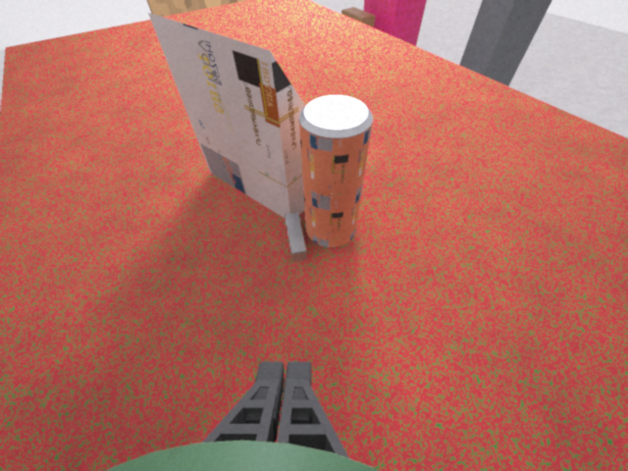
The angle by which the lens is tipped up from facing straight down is 38 deg.
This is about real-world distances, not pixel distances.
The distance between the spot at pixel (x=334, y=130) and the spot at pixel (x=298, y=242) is 5 inches.
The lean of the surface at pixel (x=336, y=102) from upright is 90 deg.
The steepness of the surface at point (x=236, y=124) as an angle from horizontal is 90 deg.
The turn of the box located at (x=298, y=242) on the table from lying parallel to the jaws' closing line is 79 deg.
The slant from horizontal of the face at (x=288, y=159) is 89 deg.
